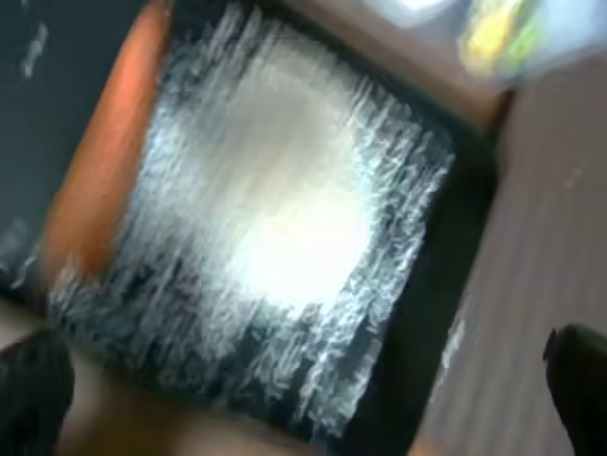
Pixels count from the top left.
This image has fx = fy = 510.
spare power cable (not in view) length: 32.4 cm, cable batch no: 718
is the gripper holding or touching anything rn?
Nothing that I can see
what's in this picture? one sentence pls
A blurry wrist-camera view of a dark tray with a long orange object lying on it next to a patch of whitish streaks and bright glare.
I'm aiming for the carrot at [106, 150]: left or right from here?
left
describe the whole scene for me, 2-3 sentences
A dark, tilted tray fills much of the view, with whitish streaks and a bright glare across its middle and a long orange object on its left side. A grey-brown surface is on the right, and something blurry with yellow and green on it is near the top right. Dark gripper tips show at the lower left and right edges.
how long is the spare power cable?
The spare power cable is 32.4 cm long.
